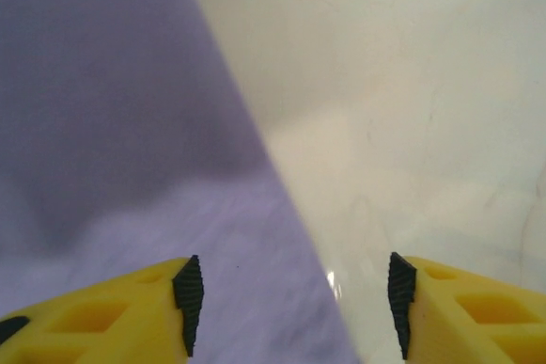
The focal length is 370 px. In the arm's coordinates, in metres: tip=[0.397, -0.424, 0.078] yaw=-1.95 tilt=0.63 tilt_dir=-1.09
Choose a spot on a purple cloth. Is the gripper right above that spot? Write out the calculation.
Purple cloth: pixel (128, 162)
Going straight down, the gripper lands at: (236, 233)
Offset right in the picture: about -0.038 m
Offset up in the picture: about 0.028 m
Picture right, in the arm's axes = (cos(yaw), sin(yaw)) = (cos(-1.95), sin(-1.95)) = (-0.370, -0.929)
Picture up, in the arm's axes = (-sin(yaw), cos(yaw)) = (0.929, -0.370)
Move = offset right * picture right + offset up * picture up = -0.038 * (-0.370, -0.929) + 0.028 * (0.929, -0.370) = (0.040, 0.025) m
New position = tip + move = (0.397, -0.424) + (0.040, 0.025) = (0.437, -0.399) m
Length of the move = sqrt(0.040^2 + 0.025^2) = 0.047 m
Lined up (within 0.02 m)? 0.047 >= 0.02, so no
